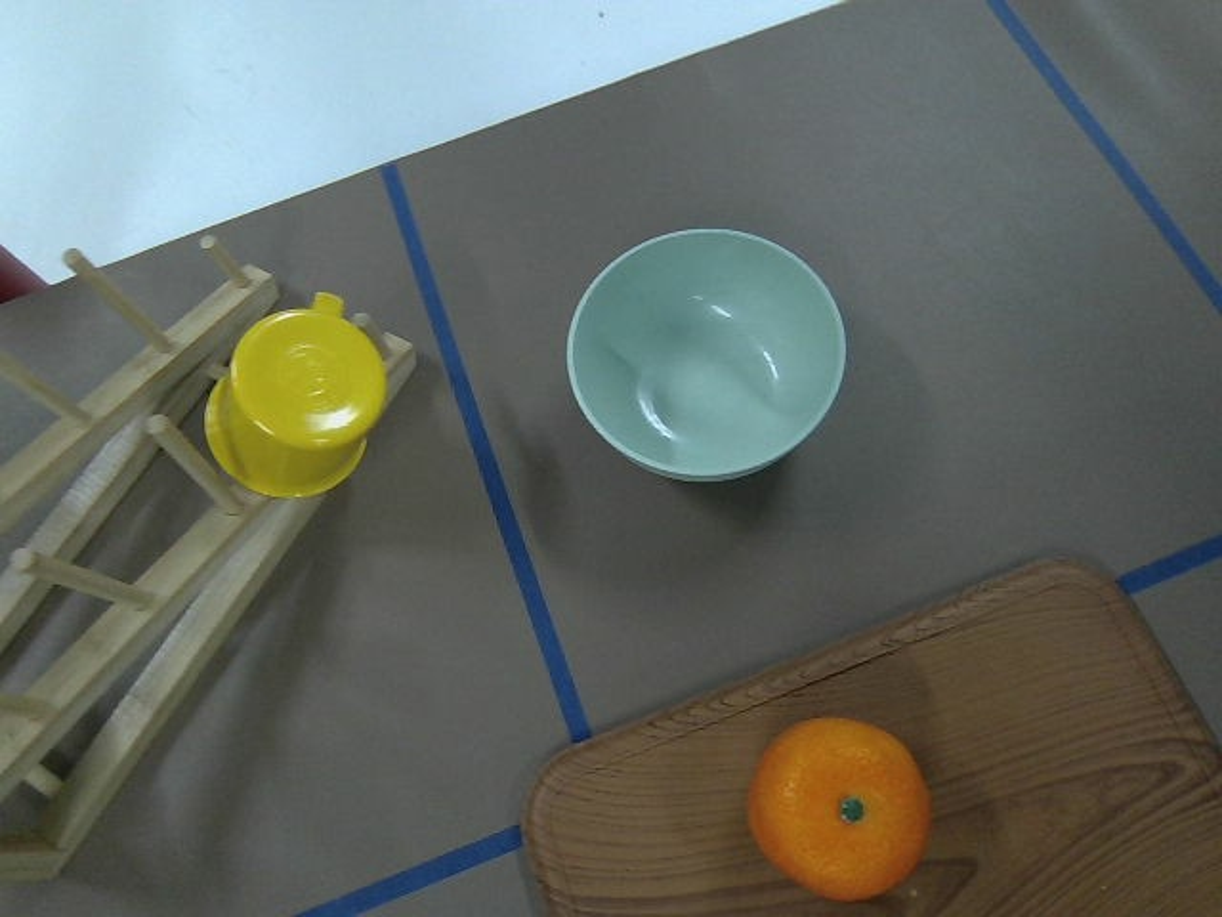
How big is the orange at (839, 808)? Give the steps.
True span ≈ 6.7 cm
Opposite edges: (789, 876), (892, 738)
Span in pixels = sqrt((892 - 789)^2 + (876 - 738)^2) = 172 px
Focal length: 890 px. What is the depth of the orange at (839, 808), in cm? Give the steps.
Distance = focal length * true span / span in pixels = 890 * 6.7 / 172 = 34.7 cm
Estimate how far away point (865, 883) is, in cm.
33.7
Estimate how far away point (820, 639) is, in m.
0.430
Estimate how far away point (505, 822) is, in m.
0.411
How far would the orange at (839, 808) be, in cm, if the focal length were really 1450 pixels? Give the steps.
Distance = focal length * true span / span in pixels = 1450 * 6.7 / 172 = 56.5 cm
